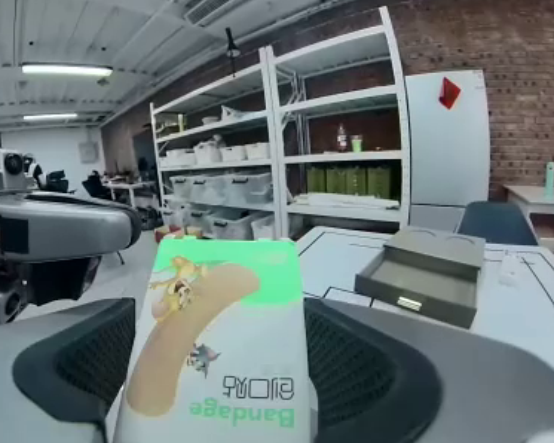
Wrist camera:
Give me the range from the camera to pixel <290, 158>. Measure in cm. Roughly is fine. 190 centimeters
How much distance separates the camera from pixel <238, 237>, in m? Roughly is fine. 2.29 meters
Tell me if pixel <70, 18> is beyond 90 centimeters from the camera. yes
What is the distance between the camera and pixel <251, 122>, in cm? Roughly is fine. 219 centimeters
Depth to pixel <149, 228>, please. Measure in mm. 3249 millimeters
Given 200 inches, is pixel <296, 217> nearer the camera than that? yes
